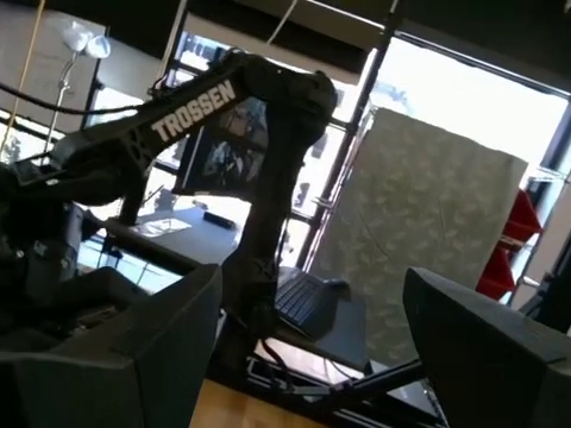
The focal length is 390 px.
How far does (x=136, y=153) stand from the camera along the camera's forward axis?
0.35 meters

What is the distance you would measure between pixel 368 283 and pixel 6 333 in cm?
228.4

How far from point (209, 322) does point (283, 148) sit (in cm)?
38.7

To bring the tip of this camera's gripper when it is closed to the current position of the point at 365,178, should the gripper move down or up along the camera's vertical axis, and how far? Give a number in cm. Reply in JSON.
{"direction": "up", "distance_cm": 22.7}

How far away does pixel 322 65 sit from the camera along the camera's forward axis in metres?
2.92

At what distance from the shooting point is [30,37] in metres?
2.76

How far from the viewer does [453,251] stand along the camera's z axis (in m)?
2.29

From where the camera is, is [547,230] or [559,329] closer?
[559,329]

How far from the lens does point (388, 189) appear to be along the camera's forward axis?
227.9cm

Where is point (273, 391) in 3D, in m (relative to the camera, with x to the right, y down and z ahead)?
(-0.017, 0.240, 0.516)

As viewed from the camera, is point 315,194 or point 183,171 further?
point 315,194

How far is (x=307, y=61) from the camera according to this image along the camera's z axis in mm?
2919

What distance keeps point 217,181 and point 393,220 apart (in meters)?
1.51

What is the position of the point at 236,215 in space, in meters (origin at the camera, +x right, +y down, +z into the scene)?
(-0.198, 0.007, 1.540)

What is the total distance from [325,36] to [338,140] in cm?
79.8

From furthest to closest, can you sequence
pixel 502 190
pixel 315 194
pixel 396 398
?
pixel 315 194, pixel 502 190, pixel 396 398

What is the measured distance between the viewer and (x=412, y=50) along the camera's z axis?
2.97 metres

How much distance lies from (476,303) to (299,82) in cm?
38.8

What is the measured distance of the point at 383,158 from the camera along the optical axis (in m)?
2.26

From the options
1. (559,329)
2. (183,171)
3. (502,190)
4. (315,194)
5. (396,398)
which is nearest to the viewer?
(559,329)

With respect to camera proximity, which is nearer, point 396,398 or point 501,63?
point 396,398

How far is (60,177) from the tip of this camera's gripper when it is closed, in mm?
291

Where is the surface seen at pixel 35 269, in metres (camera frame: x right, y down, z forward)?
(-0.185, 0.041, 0.278)

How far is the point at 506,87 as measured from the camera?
293.9cm

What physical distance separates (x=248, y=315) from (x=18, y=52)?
3249 millimetres

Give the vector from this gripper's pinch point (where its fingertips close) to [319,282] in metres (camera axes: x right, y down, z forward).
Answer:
(0.113, 0.227, 1.281)

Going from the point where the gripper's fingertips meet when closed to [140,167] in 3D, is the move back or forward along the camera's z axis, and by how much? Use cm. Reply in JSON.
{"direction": "forward", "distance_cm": 24.6}
